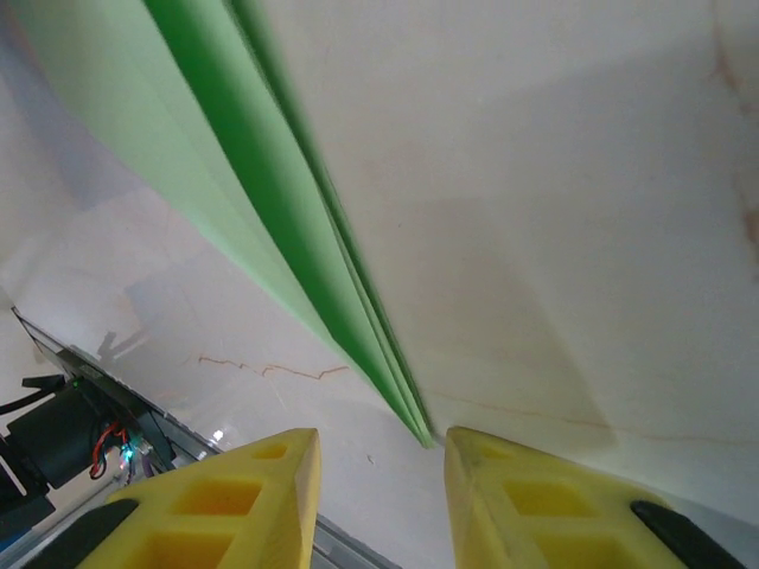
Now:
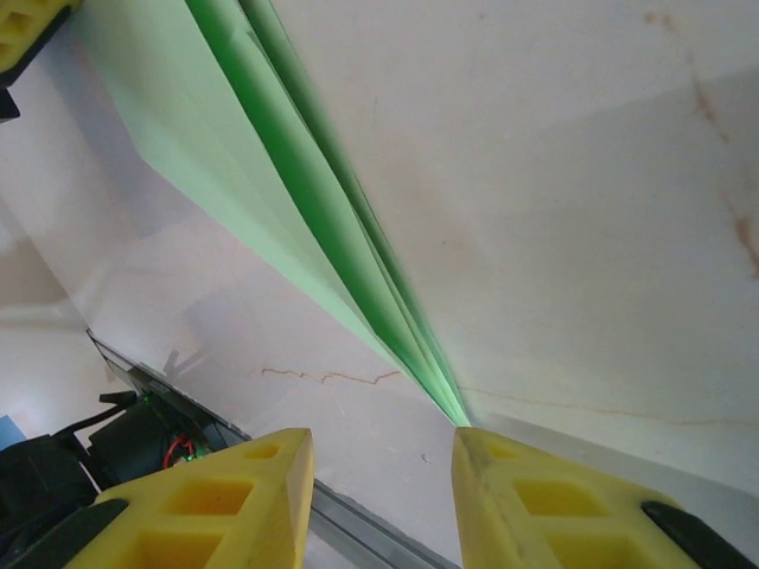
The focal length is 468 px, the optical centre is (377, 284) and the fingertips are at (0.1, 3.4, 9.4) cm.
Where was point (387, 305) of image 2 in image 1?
[350, 302]
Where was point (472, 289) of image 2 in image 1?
[434, 280]
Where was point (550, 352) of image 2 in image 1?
[517, 354]
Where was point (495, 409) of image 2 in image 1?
[451, 413]
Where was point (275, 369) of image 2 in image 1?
[213, 358]
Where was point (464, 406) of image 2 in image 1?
[422, 409]
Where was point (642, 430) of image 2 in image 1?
[610, 443]
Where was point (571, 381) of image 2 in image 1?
[536, 386]
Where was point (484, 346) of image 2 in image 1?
[444, 344]
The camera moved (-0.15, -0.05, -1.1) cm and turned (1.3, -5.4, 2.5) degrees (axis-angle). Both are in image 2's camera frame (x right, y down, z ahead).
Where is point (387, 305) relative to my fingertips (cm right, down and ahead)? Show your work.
In image 1: (350, 302)
Lens distortion: small
Without the rotation = (350, 302) rotated by (-1.3, 5.4, -2.5) degrees = (395, 313)
Parallax in x = 395 - 387 = 8 px, too small to triangulate
Depth by eye ~ 10.3 cm
Right of the camera = (x - centre x) * depth / focal length = (387 - 377) * 10.3 / 468 = 0.2 cm
Down from the camera = (y - centre y) * depth / focal length = (305 - 284) * 10.3 / 468 = 0.5 cm
From the fingertips = (right, down, depth) - fingertips = (0.2, 0.5, 10.3) - (0.1, 3.4, 9.4) = (0.1, -2.9, 0.9) cm
Is that point where the fingertips would close? no
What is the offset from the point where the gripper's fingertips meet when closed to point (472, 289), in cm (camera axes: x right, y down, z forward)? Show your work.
In image 1: (434, 280)
Lens distortion: small
Without the rotation = (434, 280) rotated by (-1.3, 5.4, -2.5) degrees = (479, 287)
Parallax in x = 479 - 472 = 7 px, too small to triangulate
Depth by eye ~ 8.5 cm
Right of the camera = (x - centre x) * depth / focal length = (472 - 377) * 8.5 / 468 = 1.7 cm
Down from the camera = (y - centre y) * depth / focal length = (289 - 284) * 8.5 / 468 = 0.1 cm
From the fingertips = (right, down, depth) - fingertips = (1.7, 0.1, 8.5) - (0.1, 3.4, 9.4) = (1.6, -3.3, -0.9) cm
Is that point where the fingertips would close? no
